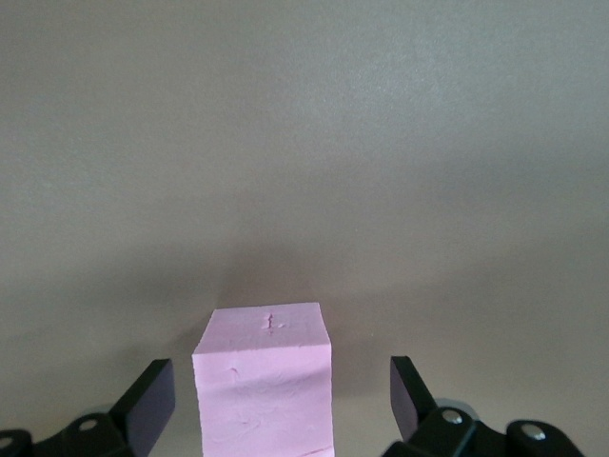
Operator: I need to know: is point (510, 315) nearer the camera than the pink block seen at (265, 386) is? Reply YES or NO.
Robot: NO
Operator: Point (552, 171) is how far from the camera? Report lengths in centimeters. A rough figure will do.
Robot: I'd say 22cm.
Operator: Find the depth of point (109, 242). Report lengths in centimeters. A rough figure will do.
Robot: About 21cm.
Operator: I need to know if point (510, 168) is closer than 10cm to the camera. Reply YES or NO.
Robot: NO
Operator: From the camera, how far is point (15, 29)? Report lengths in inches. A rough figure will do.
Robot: 8in.
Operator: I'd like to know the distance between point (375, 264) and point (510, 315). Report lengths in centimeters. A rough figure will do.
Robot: It comes to 10cm.
